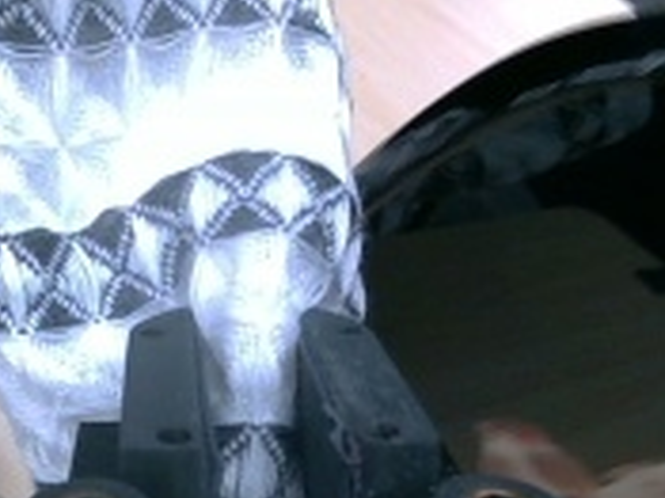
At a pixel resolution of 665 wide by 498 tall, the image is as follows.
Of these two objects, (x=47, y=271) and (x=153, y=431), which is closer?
(x=153, y=431)

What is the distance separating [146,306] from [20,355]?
1.7 cm

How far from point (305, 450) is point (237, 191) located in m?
0.032

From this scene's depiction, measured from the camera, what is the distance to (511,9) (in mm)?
503

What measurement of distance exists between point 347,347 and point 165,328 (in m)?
0.020

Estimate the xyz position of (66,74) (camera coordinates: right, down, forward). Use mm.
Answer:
(-31, -21, 96)

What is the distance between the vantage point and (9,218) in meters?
0.094

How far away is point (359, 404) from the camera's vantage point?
79mm

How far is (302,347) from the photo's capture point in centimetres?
9.2

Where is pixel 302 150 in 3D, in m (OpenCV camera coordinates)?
(-0.004, -0.012, 0.102)

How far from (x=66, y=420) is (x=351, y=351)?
0.035 meters

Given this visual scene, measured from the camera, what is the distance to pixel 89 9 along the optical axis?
0.096m

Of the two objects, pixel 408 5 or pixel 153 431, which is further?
pixel 408 5

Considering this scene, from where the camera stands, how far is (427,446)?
75 mm

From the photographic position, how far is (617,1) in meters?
0.530

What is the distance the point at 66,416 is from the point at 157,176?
1.22 inches

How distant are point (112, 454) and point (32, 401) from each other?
20 mm

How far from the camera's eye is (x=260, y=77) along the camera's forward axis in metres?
0.102

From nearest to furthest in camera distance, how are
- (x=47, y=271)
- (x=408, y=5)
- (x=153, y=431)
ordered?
(x=153, y=431)
(x=47, y=271)
(x=408, y=5)

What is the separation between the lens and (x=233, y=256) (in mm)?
97

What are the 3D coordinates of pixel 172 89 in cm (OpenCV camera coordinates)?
(-1.9, -1.9, 10.0)

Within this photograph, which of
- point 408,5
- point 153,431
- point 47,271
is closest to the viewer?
point 153,431

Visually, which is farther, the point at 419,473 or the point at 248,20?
the point at 248,20
